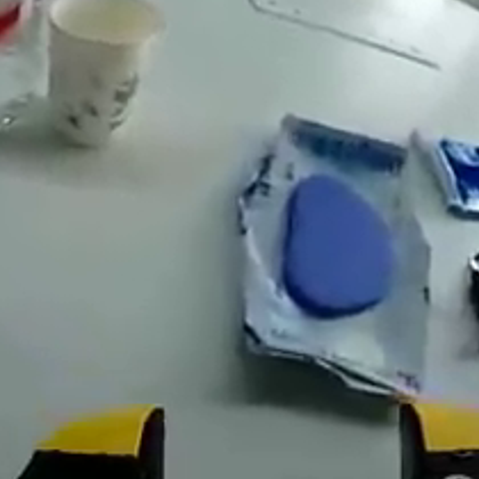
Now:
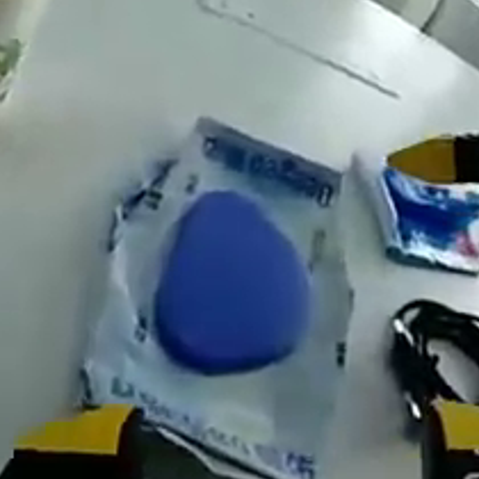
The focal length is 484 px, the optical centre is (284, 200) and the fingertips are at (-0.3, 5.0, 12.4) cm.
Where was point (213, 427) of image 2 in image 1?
[343, 356]
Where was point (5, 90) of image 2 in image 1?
[127, 114]
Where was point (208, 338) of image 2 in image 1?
[326, 292]
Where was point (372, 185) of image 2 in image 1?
[432, 155]
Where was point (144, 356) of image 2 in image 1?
[284, 311]
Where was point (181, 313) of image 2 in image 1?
[303, 275]
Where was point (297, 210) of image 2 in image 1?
[375, 183]
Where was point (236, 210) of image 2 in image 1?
[328, 189]
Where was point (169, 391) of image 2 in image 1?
[308, 333]
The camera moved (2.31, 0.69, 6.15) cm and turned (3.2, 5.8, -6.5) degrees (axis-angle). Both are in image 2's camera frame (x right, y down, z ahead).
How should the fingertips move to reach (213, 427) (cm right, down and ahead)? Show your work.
In image 1: (343, 356)
Lens distortion: too large to triangulate
Depth by eye ≈ 16.8 cm
Right of the camera ≈ -2.7 cm
Down from the camera ≈ 8.6 cm
From the fingertips = (right, down, depth) - fingertips = (-2.7, 8.6, 16.8) - (-0.3, 5.0, 12.4) = (-2.4, 3.6, 4.4) cm
Between the fingers? no
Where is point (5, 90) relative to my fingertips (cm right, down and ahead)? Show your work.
In image 1: (127, 114)
Lens distortion: too large to triangulate
Depth by eye ≈ 21.1 cm
Right of the camera ≈ -14.1 cm
Down from the camera ≈ -5.6 cm
From the fingertips = (right, down, depth) - fingertips = (-14.1, -5.6, 21.1) - (-0.3, 5.0, 12.4) = (-13.8, -10.6, 8.7) cm
Between the fingers? no
